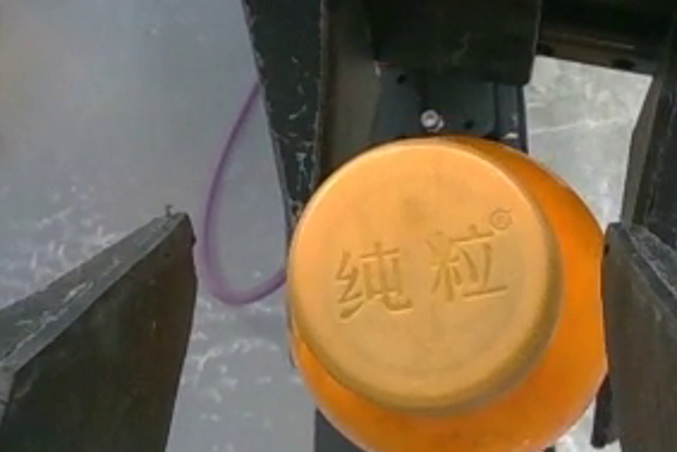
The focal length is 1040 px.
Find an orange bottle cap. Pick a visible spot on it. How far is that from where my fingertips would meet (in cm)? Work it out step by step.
Where the fingertips would meet: pixel (392, 245), depth ≈ 14.9 cm
Orange bottle cap: pixel (441, 276), depth ≈ 14.6 cm
Ahead = object depth − fingertip depth = 14.6 − 14.9 = -0.3 cm
Right of the fingertips ≈ 0.7 cm
Down from the fingertips ≈ 0.4 cm
Straight-line distance = √(ahead² + right² + down²) = √((-0.3)² + 0.7² + 0.4²) = 0.9 cm
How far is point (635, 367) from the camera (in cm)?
11.9
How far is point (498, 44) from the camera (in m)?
0.240
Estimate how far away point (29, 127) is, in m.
0.723
